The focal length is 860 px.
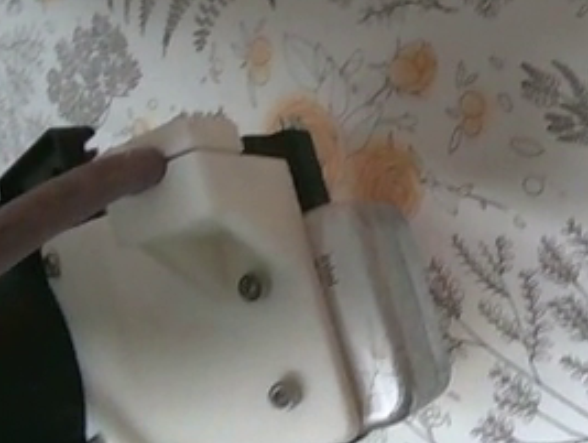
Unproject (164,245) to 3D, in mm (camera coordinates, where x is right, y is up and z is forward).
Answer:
(-22, -4, 158)

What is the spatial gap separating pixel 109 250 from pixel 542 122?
125 mm

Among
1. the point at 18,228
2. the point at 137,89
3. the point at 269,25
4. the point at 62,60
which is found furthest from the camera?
the point at 62,60

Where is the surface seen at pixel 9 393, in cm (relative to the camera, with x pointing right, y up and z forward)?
(-5.5, -3.4, 18.1)

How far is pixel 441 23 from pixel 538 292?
8.8 cm

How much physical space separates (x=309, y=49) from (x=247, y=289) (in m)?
0.164

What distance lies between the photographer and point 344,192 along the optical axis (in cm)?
29.5

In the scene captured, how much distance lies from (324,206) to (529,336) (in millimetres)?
115

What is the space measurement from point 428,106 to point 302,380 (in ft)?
0.447

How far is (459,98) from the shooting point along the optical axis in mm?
258

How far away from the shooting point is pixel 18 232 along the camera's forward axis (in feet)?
0.424

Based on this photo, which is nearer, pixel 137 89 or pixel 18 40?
pixel 137 89

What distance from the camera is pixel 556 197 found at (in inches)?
9.27

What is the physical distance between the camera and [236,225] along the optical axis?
0.493 feet

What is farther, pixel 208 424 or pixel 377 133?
pixel 377 133

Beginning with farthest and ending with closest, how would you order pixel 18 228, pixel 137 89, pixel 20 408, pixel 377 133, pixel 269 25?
pixel 137 89, pixel 269 25, pixel 377 133, pixel 20 408, pixel 18 228

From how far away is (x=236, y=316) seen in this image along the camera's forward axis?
159 millimetres

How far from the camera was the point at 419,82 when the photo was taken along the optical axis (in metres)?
0.269

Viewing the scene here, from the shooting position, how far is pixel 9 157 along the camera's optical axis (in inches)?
18.32

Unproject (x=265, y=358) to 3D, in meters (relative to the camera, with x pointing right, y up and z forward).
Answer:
(-0.005, -0.024, 0.157)

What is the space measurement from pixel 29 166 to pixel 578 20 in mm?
146

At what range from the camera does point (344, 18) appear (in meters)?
0.290

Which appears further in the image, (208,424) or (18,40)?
(18,40)
